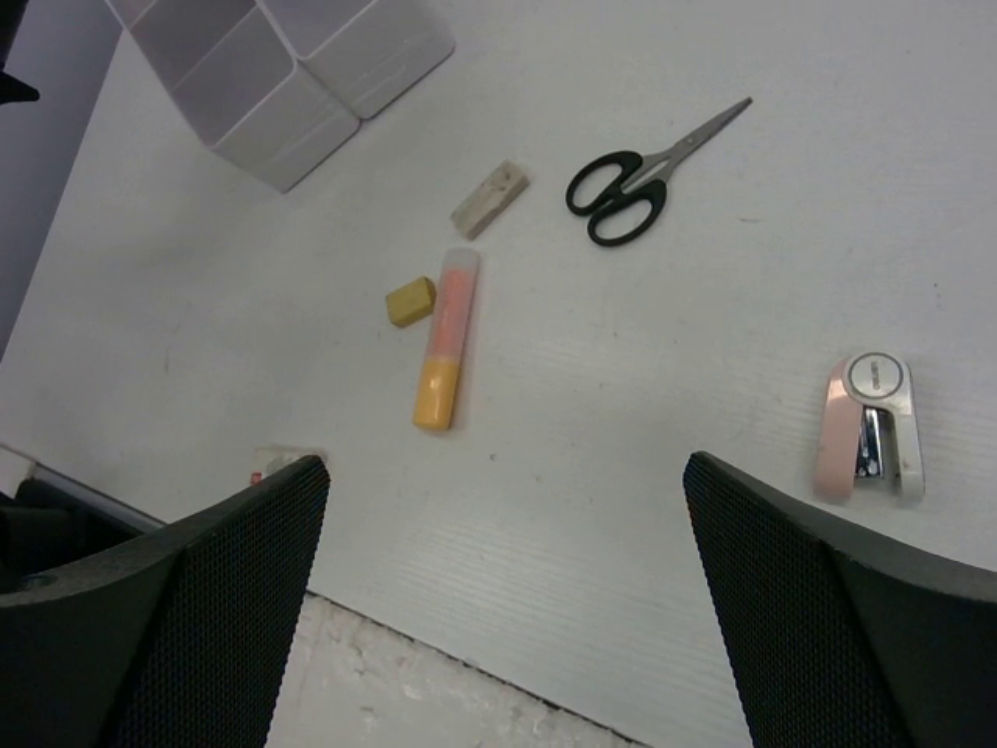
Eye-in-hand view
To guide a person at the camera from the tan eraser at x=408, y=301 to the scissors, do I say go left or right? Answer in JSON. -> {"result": "right"}
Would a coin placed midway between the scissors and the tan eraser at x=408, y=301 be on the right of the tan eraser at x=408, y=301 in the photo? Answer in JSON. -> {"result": "yes"}
